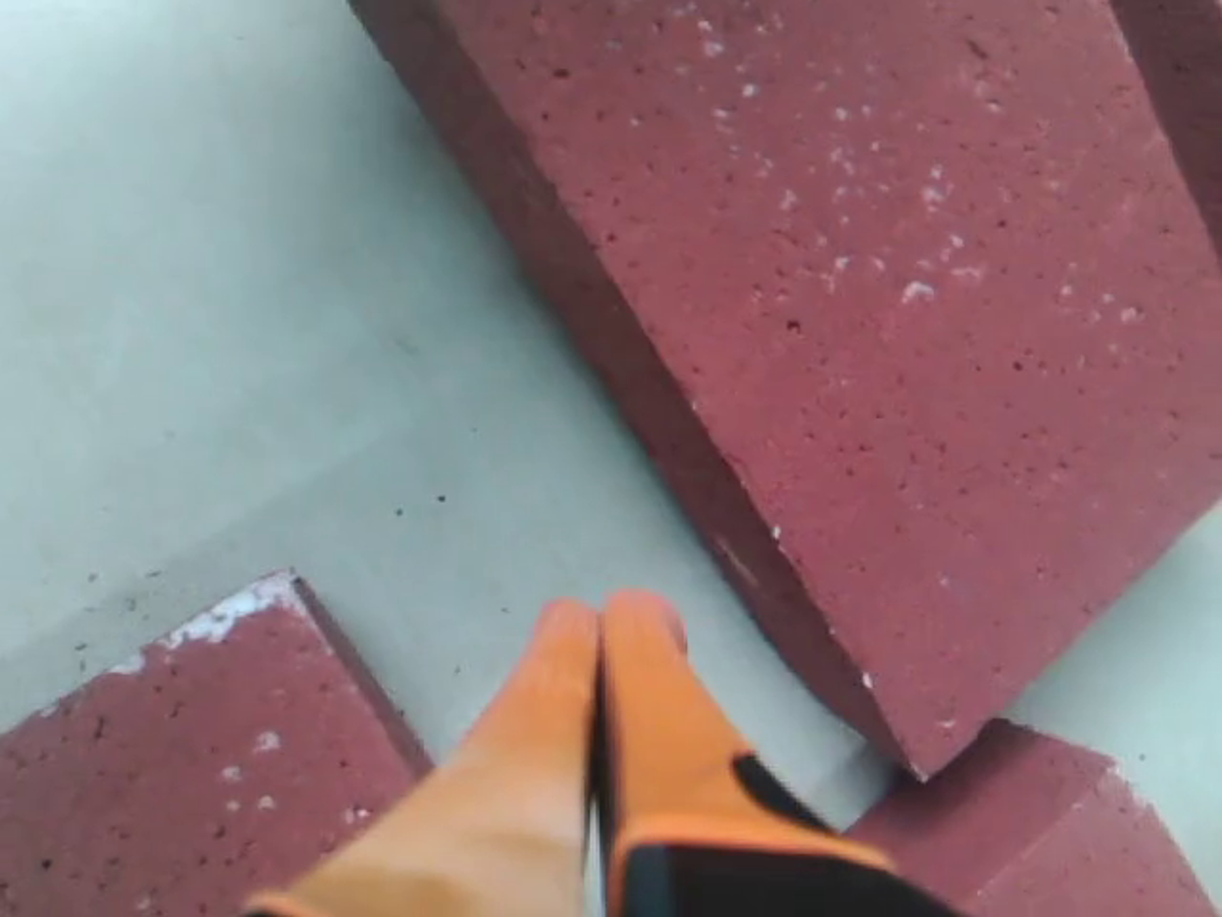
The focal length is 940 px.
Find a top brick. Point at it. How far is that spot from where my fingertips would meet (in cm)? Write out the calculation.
Where the fingertips would meet: pixel (603, 671), depth: about 12.0 cm
Top brick: pixel (881, 262), depth: about 19.0 cm
Ahead = object depth - fingertip depth = 19.0 - 12.0 = 7.0 cm
Right of the fingertips: about 5.5 cm
Down from the fingertips: about -6.4 cm
Straight-line distance = sqrt(ahead^2 + right^2 + down^2) = sqrt(7.0^2 + 5.5^2 + (-6.4)^2) = 11.0 cm
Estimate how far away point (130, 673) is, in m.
0.155
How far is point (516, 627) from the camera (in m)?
0.217
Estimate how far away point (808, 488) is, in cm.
18.4
